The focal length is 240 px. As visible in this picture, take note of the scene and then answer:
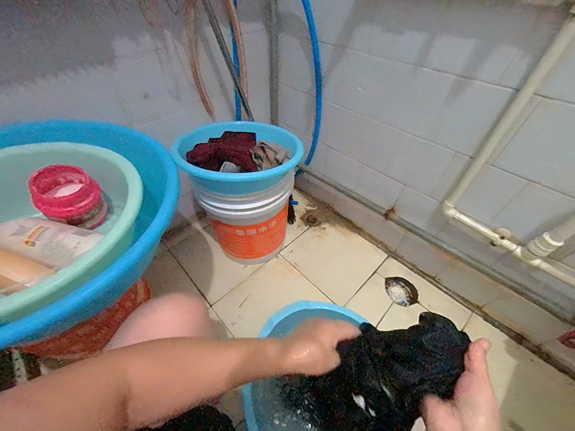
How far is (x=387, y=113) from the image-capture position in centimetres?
68.6

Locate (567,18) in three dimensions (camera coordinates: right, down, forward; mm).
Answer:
(424, -298, 365)

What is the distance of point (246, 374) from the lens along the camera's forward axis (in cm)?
30.9

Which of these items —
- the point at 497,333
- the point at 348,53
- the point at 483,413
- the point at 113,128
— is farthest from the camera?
the point at 497,333

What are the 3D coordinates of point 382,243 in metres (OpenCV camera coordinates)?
(0.362, 0.107, 0.924)

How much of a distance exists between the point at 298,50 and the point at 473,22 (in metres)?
0.467

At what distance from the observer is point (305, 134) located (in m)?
0.913

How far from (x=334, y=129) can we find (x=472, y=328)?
0.767 m

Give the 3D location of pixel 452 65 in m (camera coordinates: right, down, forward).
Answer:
(0.358, -0.324, 0.523)

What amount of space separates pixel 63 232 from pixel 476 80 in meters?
0.848

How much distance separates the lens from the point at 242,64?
0.757m

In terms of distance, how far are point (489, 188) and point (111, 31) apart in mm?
930

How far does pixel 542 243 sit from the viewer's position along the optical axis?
530mm

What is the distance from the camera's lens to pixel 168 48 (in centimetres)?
63.7

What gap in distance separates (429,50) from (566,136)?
0.312 meters

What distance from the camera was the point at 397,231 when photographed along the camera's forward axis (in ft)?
2.881

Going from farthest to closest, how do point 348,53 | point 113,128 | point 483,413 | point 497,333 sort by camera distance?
1. point 497,333
2. point 348,53
3. point 113,128
4. point 483,413

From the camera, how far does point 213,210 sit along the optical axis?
2.167 ft

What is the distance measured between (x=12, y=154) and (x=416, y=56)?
87.5 centimetres

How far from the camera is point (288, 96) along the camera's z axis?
2.924 ft

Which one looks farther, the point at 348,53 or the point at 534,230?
the point at 348,53

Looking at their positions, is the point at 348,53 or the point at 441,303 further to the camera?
the point at 441,303

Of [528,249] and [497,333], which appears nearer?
[528,249]
